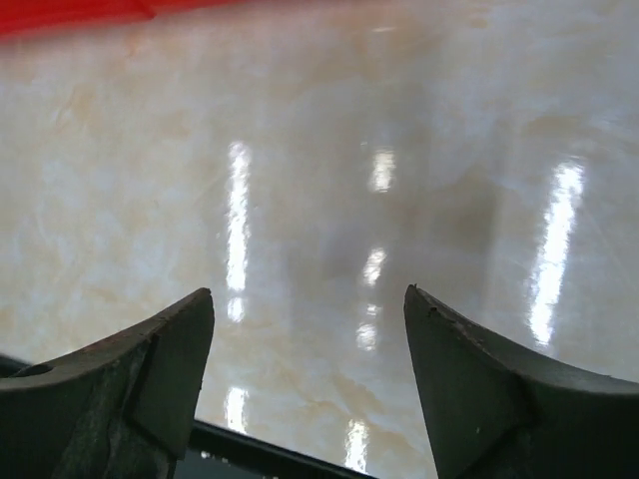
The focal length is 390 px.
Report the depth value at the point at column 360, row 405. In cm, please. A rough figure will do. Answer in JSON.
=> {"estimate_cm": 19}
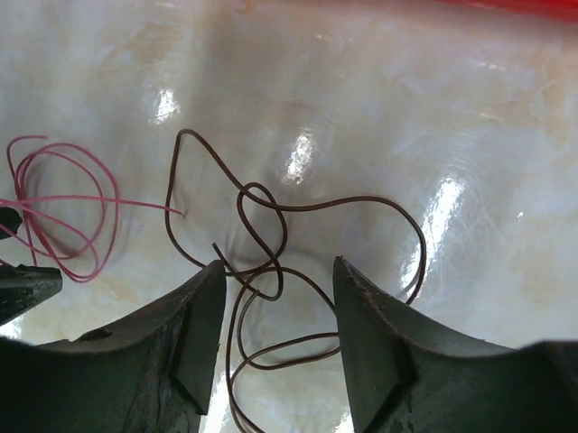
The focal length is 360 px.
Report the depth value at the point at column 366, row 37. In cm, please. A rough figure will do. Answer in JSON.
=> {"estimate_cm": 14}
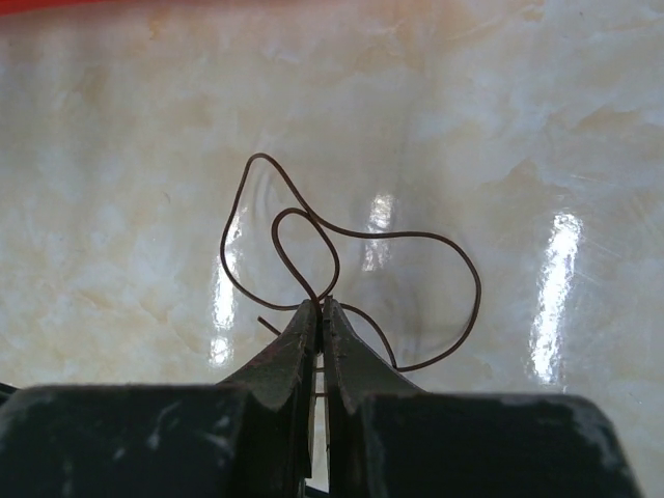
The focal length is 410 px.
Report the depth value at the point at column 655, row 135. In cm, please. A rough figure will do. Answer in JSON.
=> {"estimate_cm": 14}
